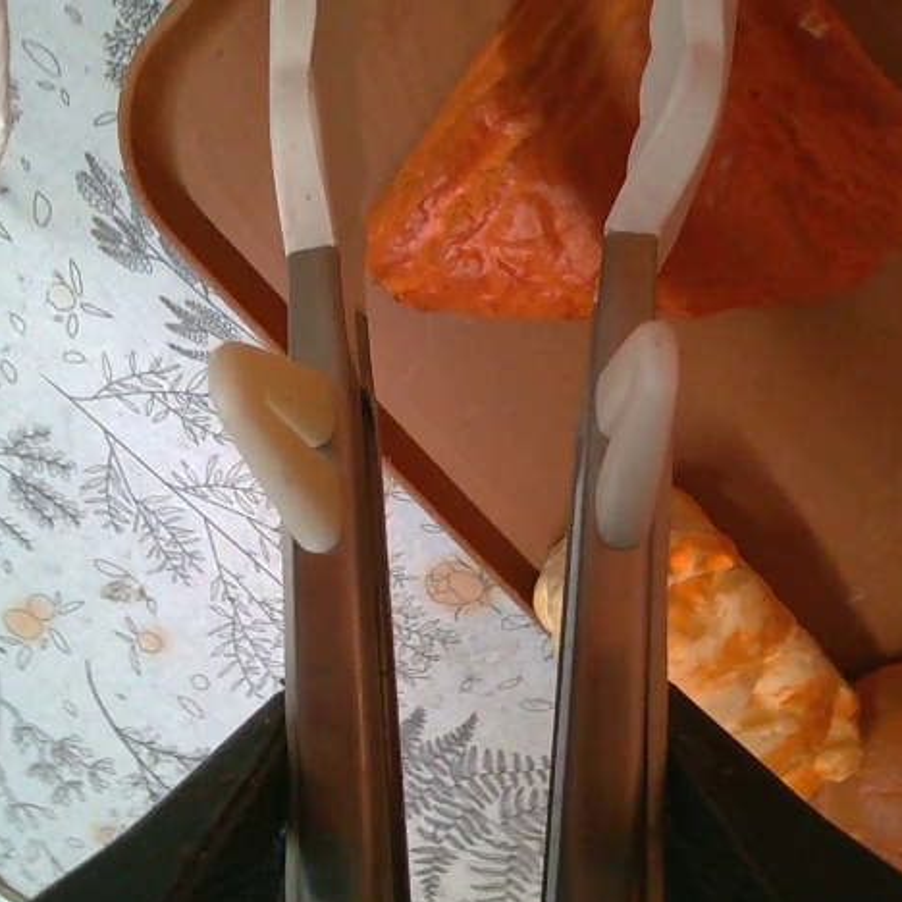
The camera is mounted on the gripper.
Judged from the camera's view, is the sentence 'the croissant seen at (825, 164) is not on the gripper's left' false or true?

true

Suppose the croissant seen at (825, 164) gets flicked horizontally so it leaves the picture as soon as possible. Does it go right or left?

right

